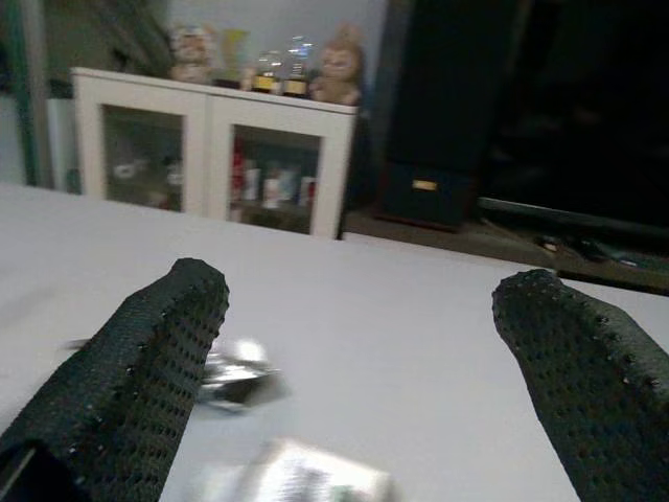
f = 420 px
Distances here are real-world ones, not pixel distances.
Query: how far apart point (160,401) and point (176,392)
Result: 0.007 meters
Query: how far apart point (297,400) and point (325,153)
A. 0.842 meters B. 2.808 meters C. 1.538 meters D. 5.129 meters
Result: A
Query: how far apart point (340,213) and point (243,436)
A. 4.420 meters B. 1.524 meters C. 0.895 meters D. 2.595 meters
Result: C
Query: 0.5 meters: is point (243,436) farther than that from the camera?
A. No B. Yes
Result: A
Query: how far away is point (176,392) from the camera in this shot
A. 0.038 meters B. 0.077 meters C. 0.158 meters D. 0.018 meters
Result: B
Query: How far into the scene is point (160,401), counting from the camera?
A. 0.071 meters B. 0.047 meters
Result: A
Query: Could you estimate how far point (139,381) is from the camera?
A. 0.131 meters B. 0.064 meters
Result: B
Query: Please report the distance between the lens and point (325,153).
A. 3.684 meters B. 0.574 meters C. 1.982 meters D. 1.066 meters
Result: D
